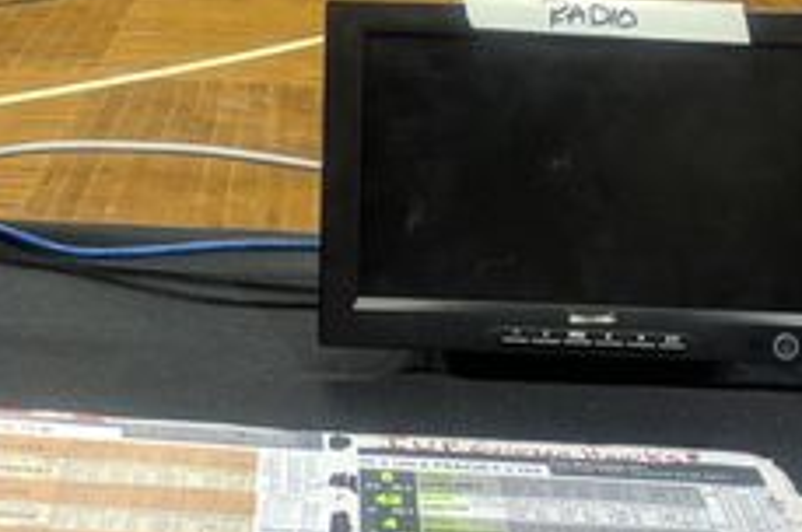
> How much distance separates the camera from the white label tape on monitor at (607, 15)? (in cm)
108 cm from the camera.
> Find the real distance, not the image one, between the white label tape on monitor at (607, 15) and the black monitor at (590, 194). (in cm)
approx 8 cm
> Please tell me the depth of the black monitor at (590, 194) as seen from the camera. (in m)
1.07 m or so.
